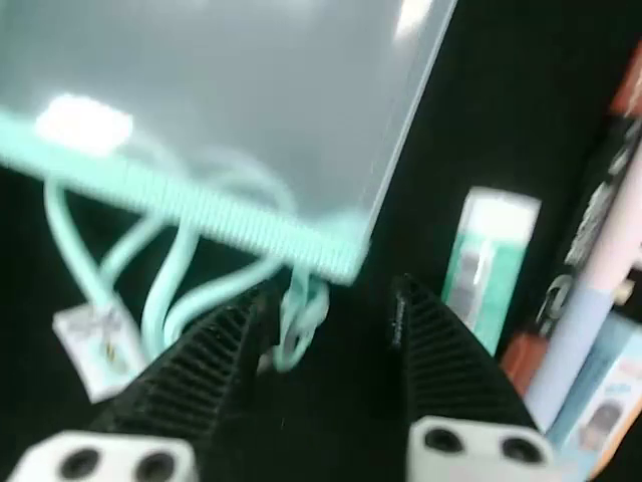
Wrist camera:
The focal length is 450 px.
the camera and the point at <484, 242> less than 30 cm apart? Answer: yep
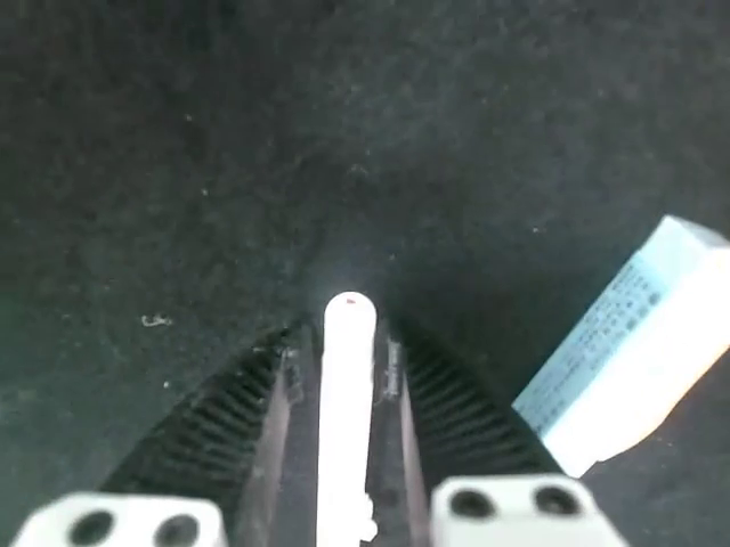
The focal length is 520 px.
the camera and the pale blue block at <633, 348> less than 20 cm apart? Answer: yep
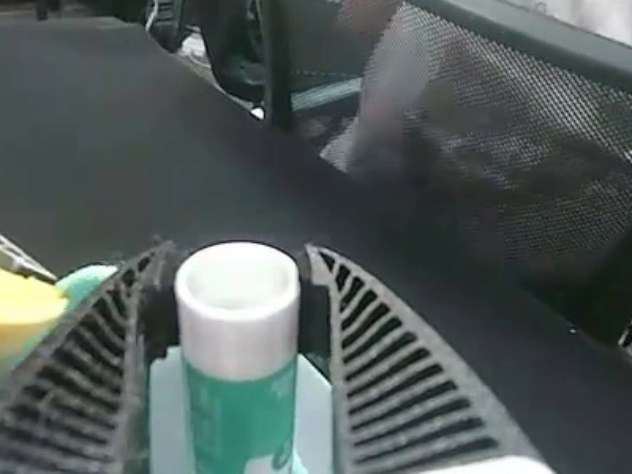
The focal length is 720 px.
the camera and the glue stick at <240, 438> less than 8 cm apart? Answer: nope
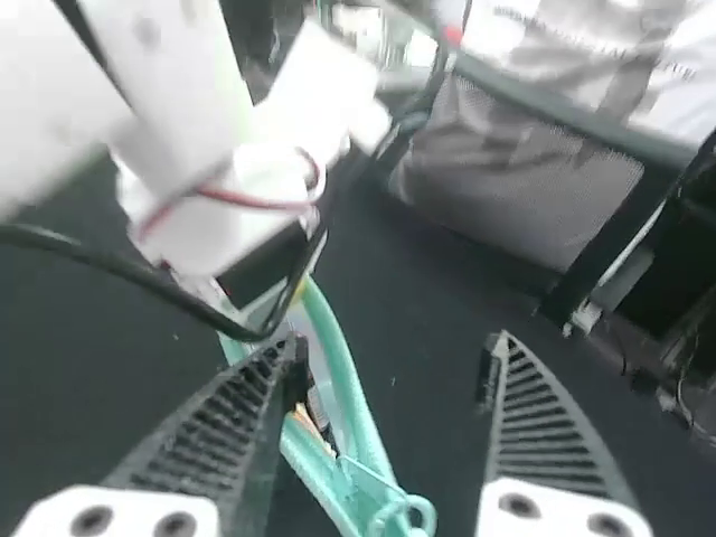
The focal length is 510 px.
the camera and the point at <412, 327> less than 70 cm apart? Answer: yep
